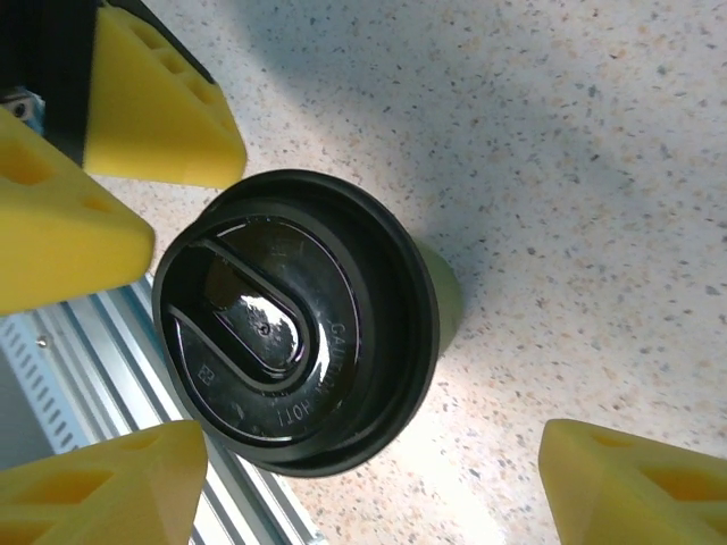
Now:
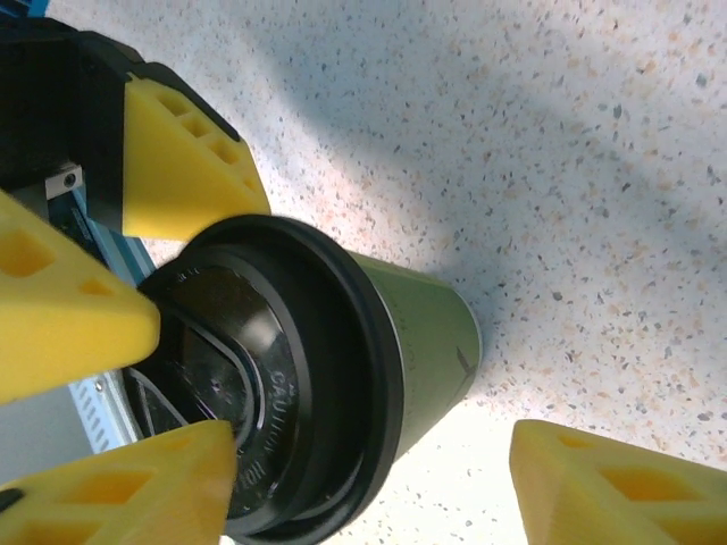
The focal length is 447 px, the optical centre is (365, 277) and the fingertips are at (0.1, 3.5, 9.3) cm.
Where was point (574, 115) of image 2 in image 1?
[554, 91]
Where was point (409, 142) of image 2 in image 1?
[399, 103]
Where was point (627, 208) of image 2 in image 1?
[595, 176]
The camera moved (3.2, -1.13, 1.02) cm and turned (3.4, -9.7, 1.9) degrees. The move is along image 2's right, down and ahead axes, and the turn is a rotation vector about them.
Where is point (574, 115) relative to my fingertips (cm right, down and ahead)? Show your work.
Same point in image 1: (554, 91)
Lens distortion: small
Without the rotation = (554, 91) rotated by (-3.4, 9.7, -1.9) degrees = (638, 98)
Parallax in x = 638 - 574 = 64 px
Pixels from centre = 638 - 365 = 273 px
Depth = (focal length * move right - pixels from centre * move ahead) / parallax = (447 * 3.2 - 273 * 1.02) / 64 = (1430.4 - 278.46) / 64 = 1151.94 / 64 = 18.0 cm
Right of the camera = (x - centre x) * depth / focal length = (574 - 365) * 18.0 / 447 = 8.4 cm
Down from the camera = (y - centre y) * depth / focal length = (115 - 277) * 18.0 / 447 = -6.5 cm
From the fingertips = (right, down, depth) - fingertips = (8.4, -6.5, 18.0) - (0.1, 3.5, 9.3) = (8.3, -10.0, 8.7) cm
Would the fingertips close on that exact spot? no
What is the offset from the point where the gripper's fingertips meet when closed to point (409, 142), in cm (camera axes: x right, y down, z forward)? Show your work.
Same point in image 1: (399, 103)
Lens distortion: small
Without the rotation = (399, 103) rotated by (-3.4, 9.7, -1.9) degrees = (470, 127)
Parallax in x = 470 - 409 = 61 px
Pixels from centre = 470 - 365 = 105 px
Depth = (focal length * move right - pixels from centre * move ahead) / parallax = (447 * 3.2 - 105 * 1.02) / 61 = (1430.4 - 107.1) / 61 = 1323.3 / 61 = 21.7 cm
Right of the camera = (x - centre x) * depth / focal length = (409 - 365) * 21.7 / 447 = 2.1 cm
Down from the camera = (y - centre y) * depth / focal length = (142 - 277) * 21.7 / 447 = -6.6 cm
From the fingertips = (right, down, depth) - fingertips = (2.1, -6.6, 21.7) - (0.1, 3.5, 9.3) = (2.0, -10.1, 12.4) cm
Would the fingertips close on that exact spot? no
